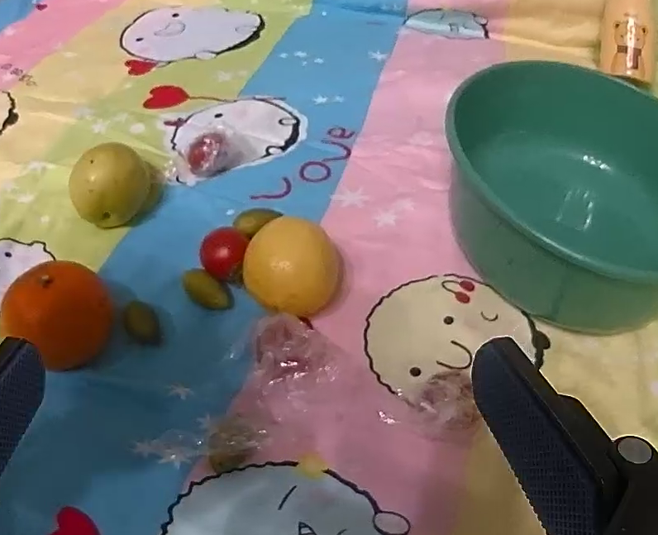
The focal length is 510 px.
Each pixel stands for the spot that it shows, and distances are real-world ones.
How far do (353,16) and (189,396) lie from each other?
49.4 centimetres

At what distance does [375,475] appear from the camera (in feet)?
0.751

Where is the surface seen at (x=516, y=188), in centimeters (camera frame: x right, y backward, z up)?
(14.0, -35.7, 5.4)

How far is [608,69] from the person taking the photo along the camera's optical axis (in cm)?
46.2

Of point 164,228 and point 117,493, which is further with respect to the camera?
point 164,228

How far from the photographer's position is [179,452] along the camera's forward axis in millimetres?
229

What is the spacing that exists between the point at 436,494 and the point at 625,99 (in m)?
0.305

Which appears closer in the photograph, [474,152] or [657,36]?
[474,152]

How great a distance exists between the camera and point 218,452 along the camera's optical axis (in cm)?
23.1

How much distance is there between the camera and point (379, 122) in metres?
0.412

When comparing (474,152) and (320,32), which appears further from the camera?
(320,32)

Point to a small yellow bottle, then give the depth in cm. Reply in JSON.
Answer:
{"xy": [626, 23], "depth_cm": 43.3}

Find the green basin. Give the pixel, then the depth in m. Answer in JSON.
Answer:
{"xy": [589, 198], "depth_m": 0.355}

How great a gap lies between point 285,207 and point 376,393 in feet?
0.484

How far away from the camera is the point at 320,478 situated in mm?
225

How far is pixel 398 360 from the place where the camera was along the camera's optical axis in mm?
274

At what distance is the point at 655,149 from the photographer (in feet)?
1.063

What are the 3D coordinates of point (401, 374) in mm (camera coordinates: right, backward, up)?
(39, -268, -58)

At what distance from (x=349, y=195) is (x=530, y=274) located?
0.150 meters
